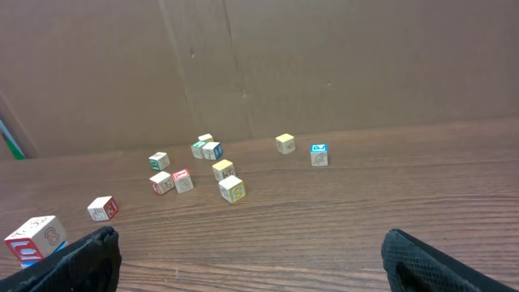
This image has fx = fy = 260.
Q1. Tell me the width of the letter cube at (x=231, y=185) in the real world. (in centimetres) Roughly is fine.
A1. 4 centimeters.

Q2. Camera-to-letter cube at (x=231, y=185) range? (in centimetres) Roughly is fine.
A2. 43 centimeters.

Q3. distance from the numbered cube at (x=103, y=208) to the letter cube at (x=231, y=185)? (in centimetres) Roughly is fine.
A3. 22 centimeters.

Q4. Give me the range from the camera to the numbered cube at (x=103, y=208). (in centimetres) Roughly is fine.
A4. 44 centimeters.

